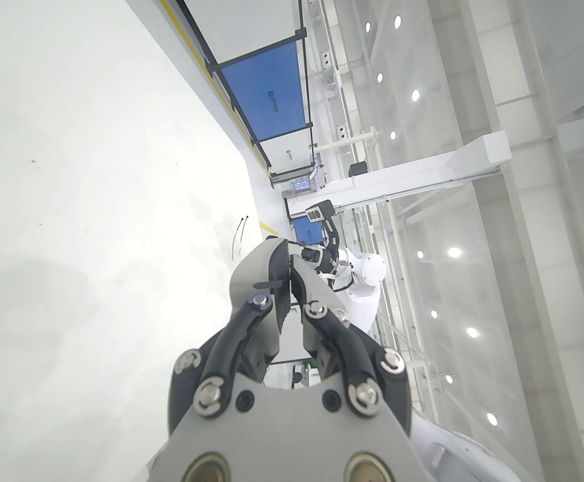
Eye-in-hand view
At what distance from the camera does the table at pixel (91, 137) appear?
204 mm

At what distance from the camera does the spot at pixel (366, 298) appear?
465 mm

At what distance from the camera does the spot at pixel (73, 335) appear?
161 mm

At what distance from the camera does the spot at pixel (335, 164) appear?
4122 mm

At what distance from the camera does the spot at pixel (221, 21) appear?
1247 mm

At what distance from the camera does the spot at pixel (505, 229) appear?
2586 mm

